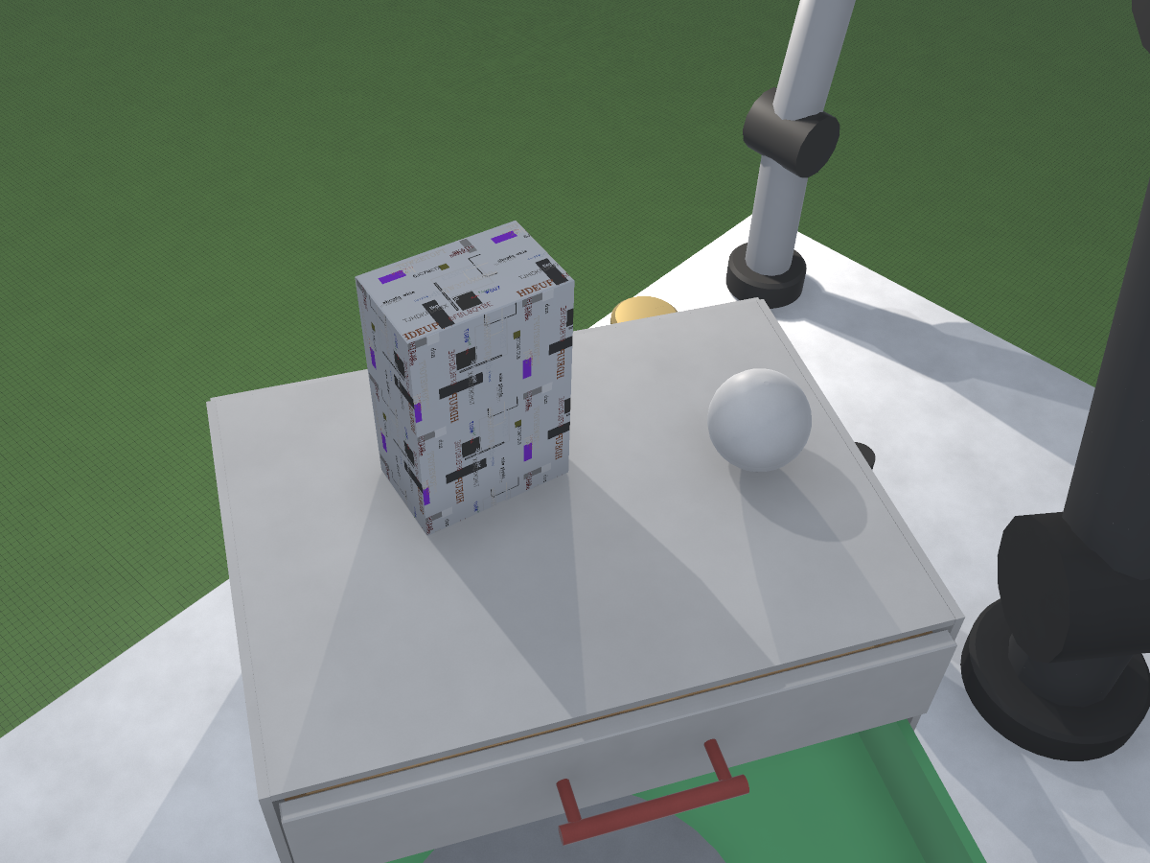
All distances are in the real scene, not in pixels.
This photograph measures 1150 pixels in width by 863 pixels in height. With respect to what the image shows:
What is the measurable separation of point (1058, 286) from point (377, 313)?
2.157 m

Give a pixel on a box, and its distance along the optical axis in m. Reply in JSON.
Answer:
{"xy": [470, 372], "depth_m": 0.666}

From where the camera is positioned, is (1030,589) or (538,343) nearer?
(538,343)

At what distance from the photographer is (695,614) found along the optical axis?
0.706 metres

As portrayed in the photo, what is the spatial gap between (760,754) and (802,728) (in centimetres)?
3.1

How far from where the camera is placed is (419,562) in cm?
72.7

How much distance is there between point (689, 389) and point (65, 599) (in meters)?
1.396

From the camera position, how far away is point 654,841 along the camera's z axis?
77.6 cm

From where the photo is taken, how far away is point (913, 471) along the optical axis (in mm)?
1154

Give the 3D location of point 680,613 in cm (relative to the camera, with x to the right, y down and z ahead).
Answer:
(6.3, 10.7, 70.6)

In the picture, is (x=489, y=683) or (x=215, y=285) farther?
(x=215, y=285)

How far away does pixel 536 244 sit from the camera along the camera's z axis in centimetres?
68.6

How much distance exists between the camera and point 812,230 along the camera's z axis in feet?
8.517

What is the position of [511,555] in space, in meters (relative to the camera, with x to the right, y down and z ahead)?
(-0.039, 0.076, 0.732)

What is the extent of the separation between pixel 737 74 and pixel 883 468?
2.118m

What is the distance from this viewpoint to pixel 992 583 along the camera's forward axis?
41.83 inches

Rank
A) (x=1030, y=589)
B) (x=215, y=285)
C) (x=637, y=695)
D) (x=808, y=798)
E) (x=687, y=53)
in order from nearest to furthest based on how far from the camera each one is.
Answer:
(x=637, y=695)
(x=808, y=798)
(x=1030, y=589)
(x=215, y=285)
(x=687, y=53)

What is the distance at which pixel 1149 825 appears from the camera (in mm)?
908
